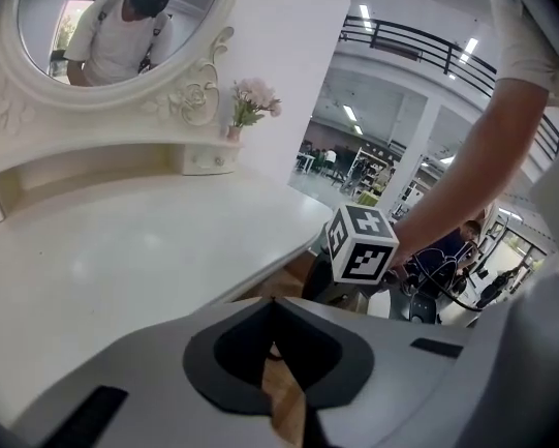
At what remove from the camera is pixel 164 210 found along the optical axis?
0.700 feet

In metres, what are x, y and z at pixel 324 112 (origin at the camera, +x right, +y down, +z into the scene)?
(1.276, -3.062, 3.643)

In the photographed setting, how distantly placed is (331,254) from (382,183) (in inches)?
156.69

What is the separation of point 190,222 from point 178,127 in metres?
0.307

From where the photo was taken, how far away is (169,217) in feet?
0.673

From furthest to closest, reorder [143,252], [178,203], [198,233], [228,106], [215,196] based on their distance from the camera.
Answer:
[228,106]
[215,196]
[178,203]
[198,233]
[143,252]

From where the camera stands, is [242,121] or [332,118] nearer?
[242,121]

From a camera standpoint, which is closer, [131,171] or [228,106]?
[131,171]

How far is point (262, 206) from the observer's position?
33.0 centimetres

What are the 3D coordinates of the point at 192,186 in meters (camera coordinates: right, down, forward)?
(-0.186, -0.080, 0.301)

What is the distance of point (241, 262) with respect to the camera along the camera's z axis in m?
0.190

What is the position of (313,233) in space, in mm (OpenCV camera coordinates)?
(69, 19, 309)

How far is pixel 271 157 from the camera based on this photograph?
77.3 cm

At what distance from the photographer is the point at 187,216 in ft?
0.729

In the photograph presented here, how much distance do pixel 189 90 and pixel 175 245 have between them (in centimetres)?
39.5

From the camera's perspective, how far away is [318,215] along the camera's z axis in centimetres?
39.1

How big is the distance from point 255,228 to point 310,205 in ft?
0.731

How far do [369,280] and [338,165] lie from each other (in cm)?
453.5

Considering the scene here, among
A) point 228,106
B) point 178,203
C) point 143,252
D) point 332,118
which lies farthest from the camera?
point 332,118

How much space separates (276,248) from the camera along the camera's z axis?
0.233 metres

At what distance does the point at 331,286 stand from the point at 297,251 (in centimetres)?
8.0

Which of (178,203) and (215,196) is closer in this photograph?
(178,203)

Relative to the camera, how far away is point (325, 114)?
366.4 cm
